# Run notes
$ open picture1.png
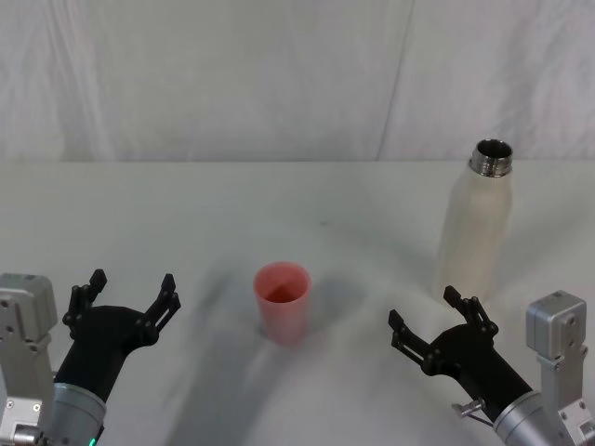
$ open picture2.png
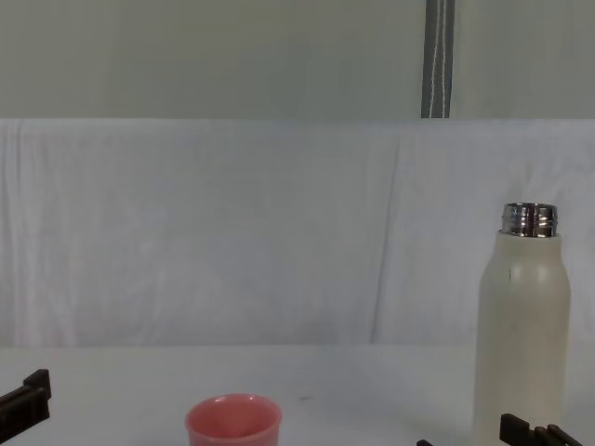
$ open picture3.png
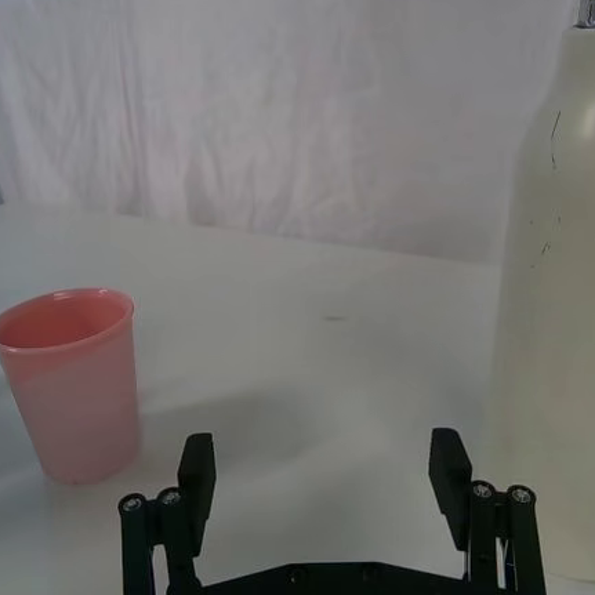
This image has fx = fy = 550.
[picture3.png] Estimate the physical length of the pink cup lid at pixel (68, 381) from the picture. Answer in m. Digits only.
0.100
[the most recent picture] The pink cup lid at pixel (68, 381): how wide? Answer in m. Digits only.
0.057
